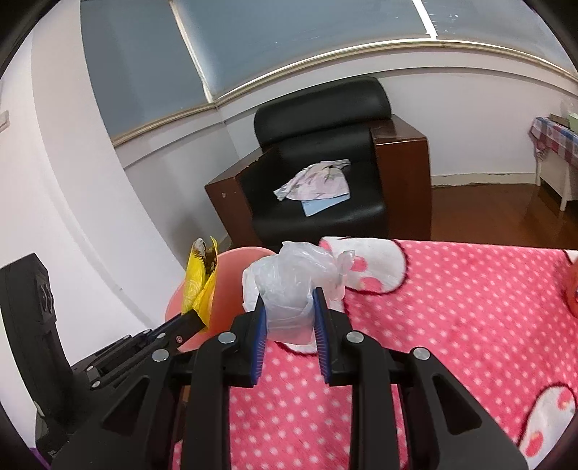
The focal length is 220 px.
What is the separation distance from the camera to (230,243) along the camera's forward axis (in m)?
1.544

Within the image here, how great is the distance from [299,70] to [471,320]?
144.4 cm

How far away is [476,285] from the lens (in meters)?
0.209

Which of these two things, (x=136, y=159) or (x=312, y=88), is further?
(x=312, y=88)

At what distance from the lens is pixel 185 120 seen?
1144 mm

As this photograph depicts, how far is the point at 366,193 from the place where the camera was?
0.794 m

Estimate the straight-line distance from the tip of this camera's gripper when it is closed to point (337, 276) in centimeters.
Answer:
3.3

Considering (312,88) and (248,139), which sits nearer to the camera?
(312,88)

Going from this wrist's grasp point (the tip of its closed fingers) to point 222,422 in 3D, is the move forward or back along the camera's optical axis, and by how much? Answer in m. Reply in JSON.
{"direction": "back", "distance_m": 0.087}

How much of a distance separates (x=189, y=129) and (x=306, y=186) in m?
0.887

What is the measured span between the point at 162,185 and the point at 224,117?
0.735 m

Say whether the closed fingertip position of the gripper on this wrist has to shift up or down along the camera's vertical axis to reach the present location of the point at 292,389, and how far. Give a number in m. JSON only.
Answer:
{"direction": "down", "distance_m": 0.130}

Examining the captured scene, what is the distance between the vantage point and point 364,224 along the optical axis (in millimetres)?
753

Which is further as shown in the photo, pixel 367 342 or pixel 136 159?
pixel 136 159

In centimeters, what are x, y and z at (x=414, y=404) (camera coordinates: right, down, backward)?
(4.1, 5.4, -4.9)

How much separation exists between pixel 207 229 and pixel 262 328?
140.5 centimetres

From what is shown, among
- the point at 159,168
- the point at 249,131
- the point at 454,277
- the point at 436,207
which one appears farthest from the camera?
the point at 249,131

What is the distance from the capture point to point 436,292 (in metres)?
0.233

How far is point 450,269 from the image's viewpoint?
245 mm

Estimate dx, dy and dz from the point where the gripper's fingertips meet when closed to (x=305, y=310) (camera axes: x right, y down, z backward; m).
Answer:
(0.008, 0.005, 0.006)

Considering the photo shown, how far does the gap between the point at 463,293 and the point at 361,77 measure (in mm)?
1268

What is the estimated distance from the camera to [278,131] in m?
1.206

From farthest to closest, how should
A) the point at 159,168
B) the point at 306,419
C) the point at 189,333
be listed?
the point at 159,168
the point at 306,419
the point at 189,333

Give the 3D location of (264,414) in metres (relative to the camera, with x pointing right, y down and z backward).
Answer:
(-0.028, 0.190, -0.183)

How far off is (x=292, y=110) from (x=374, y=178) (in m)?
0.651

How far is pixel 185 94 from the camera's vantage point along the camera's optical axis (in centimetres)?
116.3

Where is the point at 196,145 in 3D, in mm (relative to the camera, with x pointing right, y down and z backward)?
(-615, -606, -1278)
